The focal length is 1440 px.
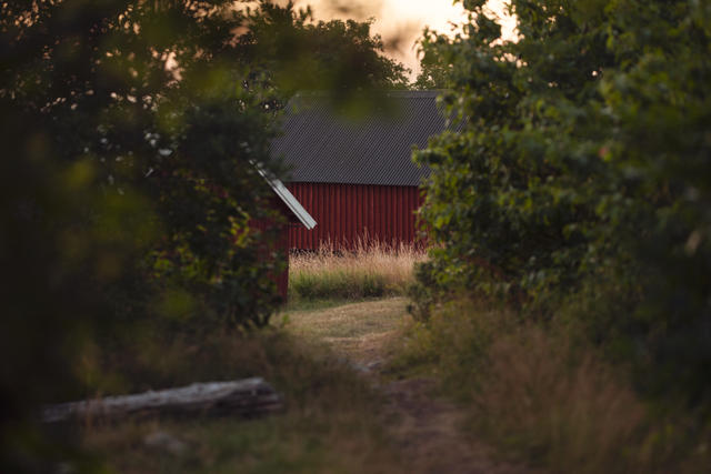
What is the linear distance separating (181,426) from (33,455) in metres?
6.95

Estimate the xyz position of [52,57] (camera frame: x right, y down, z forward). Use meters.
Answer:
(-3.32, -1.98, 15.77)

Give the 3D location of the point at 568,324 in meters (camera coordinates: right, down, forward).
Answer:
(1.99, 0.82, 13.46)

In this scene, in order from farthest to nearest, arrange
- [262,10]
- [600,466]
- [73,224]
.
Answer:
[73,224], [262,10], [600,466]

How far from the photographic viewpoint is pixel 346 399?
43.4ft

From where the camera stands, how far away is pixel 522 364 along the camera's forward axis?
12172 mm

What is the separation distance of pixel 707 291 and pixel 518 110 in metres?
8.25

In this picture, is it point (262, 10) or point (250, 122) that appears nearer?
point (262, 10)

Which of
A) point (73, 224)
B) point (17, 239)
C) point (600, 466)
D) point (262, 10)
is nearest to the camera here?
point (17, 239)

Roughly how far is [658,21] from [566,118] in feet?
5.15

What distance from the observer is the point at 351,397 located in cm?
1341

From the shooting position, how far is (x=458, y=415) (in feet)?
41.7

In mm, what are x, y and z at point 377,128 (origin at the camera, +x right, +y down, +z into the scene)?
(866, -4354, 57437)

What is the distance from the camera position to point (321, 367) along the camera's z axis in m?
14.8

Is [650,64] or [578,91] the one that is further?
[578,91]

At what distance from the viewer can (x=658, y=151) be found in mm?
8211

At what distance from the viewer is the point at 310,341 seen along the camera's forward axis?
59.6 ft

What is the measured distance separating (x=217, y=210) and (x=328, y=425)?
4.89 metres

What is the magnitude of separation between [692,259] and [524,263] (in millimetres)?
9391

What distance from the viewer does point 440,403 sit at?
45.3 ft

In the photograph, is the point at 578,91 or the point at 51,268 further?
the point at 578,91

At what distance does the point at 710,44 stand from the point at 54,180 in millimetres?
9006

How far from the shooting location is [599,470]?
9523 millimetres
